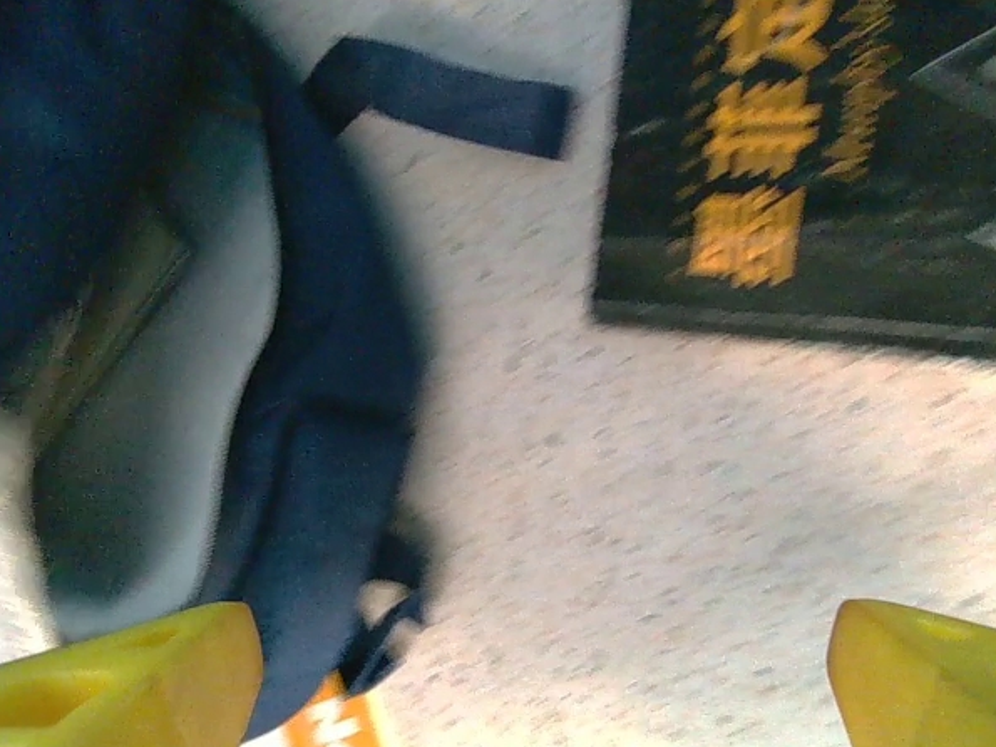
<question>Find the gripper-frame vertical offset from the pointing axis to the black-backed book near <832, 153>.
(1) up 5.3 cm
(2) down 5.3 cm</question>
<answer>(1)</answer>
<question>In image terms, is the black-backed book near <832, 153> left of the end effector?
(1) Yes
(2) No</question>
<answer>(2)</answer>
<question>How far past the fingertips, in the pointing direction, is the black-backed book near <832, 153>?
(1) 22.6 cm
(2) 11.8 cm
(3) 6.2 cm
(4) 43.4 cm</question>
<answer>(2)</answer>
